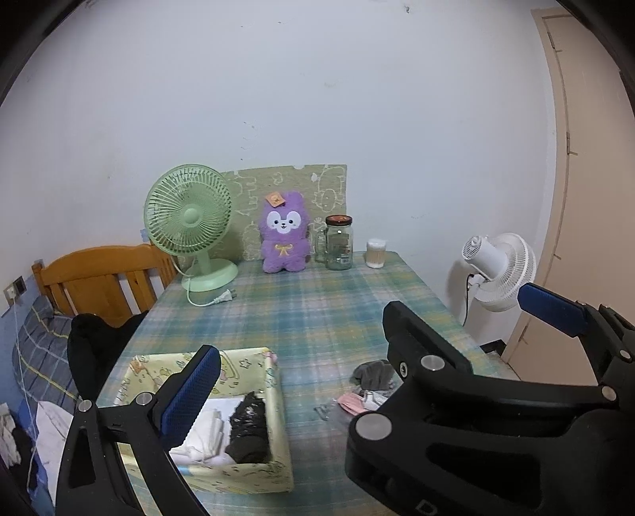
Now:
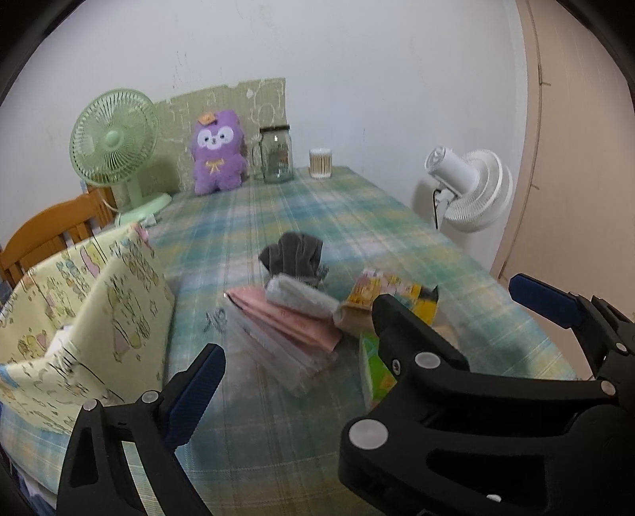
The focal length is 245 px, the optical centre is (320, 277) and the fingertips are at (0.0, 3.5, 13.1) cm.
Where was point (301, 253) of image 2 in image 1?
[383, 375]
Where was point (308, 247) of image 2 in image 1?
[387, 372]
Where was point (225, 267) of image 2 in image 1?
[316, 367]
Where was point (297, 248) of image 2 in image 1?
[381, 372]
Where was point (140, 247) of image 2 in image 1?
[274, 370]
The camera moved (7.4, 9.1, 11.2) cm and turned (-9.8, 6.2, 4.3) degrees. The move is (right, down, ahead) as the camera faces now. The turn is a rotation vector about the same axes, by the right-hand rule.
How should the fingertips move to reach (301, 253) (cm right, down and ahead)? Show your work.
Same point in image 1: (383, 375)
Lens distortion: too large to triangulate
Depth by eye: about 20.5 cm
Right of the camera = (x - centre x) * depth / focal length = (301 - 320) * 20.5 / 245 = -1.6 cm
Down from the camera = (y - centre y) * depth / focal length = (253 - 277) * 20.5 / 245 = -2.0 cm
Offset = (right, down, depth) - fingertips = (-1.6, -2.0, 20.5) - (0.0, 3.5, 13.1) = (-1.6, -5.5, 7.4) cm
Between the fingers? no
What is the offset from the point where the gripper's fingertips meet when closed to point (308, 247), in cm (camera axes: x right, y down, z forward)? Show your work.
Same point in image 1: (387, 372)
Lens distortion: too large to triangulate
Depth by eye: about 20.7 cm
Right of the camera = (x - centre x) * depth / focal length = (308 - 320) * 20.7 / 245 = -1.0 cm
Down from the camera = (y - centre y) * depth / focal length = (247 - 277) * 20.7 / 245 = -2.5 cm
Offset = (right, down, depth) - fingertips = (-1.0, -2.5, 20.7) - (0.0, 3.5, 13.1) = (-1.0, -6.0, 7.6) cm
Between the fingers? no
